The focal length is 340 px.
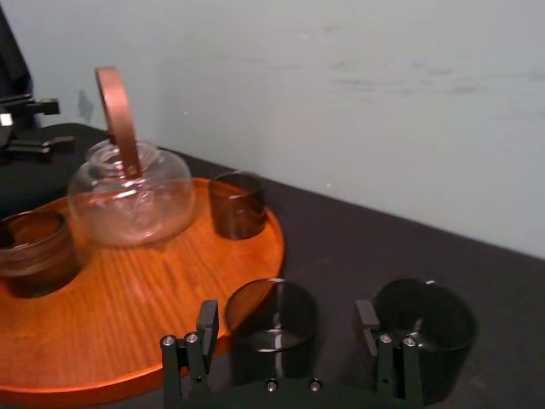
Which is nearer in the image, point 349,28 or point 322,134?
point 349,28

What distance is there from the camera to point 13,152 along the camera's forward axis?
0.341 metres

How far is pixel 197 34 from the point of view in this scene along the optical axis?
0.522 meters

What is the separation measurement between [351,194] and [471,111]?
0.184 metres

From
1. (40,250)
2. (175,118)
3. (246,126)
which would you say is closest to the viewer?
(40,250)

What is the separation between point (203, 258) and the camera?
0.363m

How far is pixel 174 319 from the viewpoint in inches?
11.52

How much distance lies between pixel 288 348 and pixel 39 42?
945mm

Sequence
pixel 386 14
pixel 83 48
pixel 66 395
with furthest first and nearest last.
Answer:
1. pixel 83 48
2. pixel 386 14
3. pixel 66 395

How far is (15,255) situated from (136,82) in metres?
0.462

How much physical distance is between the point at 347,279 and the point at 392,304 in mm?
81

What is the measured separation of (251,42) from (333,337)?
0.404 meters

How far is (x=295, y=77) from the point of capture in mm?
458

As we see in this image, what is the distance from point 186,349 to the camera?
0.147 m

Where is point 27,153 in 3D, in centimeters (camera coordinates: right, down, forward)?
(-25.7, -5.8, 34.6)

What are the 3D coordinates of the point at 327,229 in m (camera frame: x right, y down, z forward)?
(0.066, 0.025, 0.419)

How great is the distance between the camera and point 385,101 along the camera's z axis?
0.404 meters

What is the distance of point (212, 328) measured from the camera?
15.9 centimetres

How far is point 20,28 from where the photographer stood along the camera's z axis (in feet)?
2.655

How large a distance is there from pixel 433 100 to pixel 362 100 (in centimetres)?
8.4

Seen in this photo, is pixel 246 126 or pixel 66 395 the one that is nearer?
pixel 66 395

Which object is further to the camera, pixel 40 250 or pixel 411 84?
pixel 411 84

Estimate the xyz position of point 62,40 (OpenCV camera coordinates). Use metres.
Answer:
(-0.466, -0.372, 0.730)
